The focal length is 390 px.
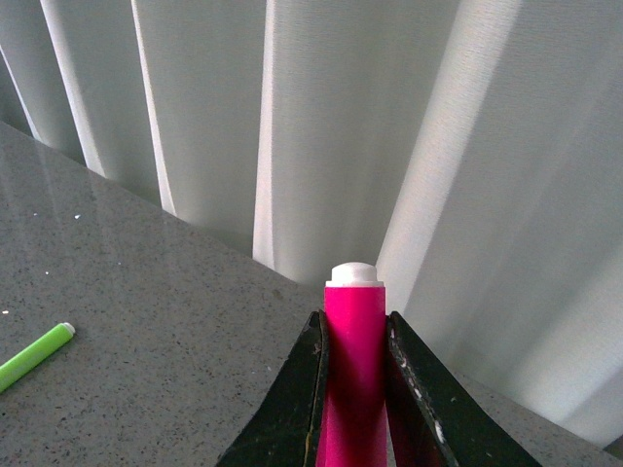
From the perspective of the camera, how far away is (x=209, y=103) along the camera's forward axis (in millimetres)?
397

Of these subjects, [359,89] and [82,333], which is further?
[82,333]

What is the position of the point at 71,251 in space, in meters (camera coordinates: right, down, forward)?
(-0.270, 0.015, 0.432)

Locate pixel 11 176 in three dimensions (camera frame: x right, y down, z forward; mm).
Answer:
(-426, -88, 544)

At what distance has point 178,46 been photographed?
1.212 feet

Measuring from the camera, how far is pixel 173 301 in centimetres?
38.7

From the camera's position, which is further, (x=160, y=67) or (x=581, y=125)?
(x=160, y=67)

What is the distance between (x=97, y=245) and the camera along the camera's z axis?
0.443 metres

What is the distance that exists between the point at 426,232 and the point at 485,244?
4.9 centimetres

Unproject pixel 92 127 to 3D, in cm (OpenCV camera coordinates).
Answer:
(-29.9, -15.1, 52.4)

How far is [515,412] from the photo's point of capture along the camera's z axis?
0.328m

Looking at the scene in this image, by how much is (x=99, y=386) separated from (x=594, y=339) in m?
0.383

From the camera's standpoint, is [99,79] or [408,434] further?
[99,79]

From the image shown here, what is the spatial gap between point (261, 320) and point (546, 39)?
30.9 cm

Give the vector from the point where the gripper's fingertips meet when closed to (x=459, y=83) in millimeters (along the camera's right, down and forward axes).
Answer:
(79, -114, 127)

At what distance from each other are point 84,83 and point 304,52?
0.348 metres

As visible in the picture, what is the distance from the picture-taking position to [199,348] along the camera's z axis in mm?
347

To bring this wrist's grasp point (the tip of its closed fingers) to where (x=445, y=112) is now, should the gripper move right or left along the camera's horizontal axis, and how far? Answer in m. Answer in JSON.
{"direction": "right", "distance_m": 0.076}

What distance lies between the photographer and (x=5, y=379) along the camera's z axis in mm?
297

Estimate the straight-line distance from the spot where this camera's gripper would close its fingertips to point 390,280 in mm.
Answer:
252

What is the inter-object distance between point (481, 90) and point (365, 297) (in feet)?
0.612

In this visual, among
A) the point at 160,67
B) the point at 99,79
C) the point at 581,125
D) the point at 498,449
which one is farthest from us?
the point at 99,79

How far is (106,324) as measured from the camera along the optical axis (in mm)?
357

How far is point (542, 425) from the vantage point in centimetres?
31.9

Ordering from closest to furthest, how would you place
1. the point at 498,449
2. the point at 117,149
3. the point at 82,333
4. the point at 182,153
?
the point at 498,449
the point at 82,333
the point at 182,153
the point at 117,149

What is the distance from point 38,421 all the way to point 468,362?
0.372 metres

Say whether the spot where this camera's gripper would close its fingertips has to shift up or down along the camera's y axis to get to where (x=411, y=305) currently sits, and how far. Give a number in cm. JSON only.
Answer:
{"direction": "down", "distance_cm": 3.7}
